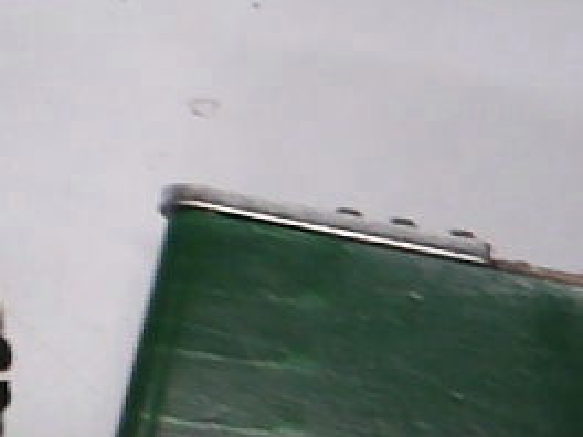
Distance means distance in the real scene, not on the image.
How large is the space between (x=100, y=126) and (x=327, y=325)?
0.12 meters

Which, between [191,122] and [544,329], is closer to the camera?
[544,329]

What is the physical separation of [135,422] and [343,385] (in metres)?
0.05

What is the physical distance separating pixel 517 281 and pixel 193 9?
153 mm

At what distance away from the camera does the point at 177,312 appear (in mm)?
255

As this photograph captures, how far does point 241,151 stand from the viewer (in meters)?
0.34

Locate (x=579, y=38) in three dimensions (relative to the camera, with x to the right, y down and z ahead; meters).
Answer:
(0.095, -0.059, 0.350)

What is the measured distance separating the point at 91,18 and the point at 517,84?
14.0 cm

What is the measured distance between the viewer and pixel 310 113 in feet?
1.12

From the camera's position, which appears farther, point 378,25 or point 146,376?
point 378,25

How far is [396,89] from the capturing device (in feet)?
1.13

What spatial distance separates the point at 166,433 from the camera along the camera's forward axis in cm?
24.7

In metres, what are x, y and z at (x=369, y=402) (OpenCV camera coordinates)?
(0.018, 0.041, 0.249)

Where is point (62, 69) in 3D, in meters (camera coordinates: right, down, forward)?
(-0.073, -0.048, 0.344)

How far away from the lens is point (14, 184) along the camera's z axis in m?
0.33

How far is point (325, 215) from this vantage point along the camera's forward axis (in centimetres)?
25.9

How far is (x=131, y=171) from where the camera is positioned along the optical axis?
0.33m

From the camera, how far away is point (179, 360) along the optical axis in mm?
251

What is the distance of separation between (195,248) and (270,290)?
0.067 feet

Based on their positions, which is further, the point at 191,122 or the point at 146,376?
the point at 191,122

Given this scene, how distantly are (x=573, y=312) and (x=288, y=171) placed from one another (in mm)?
110
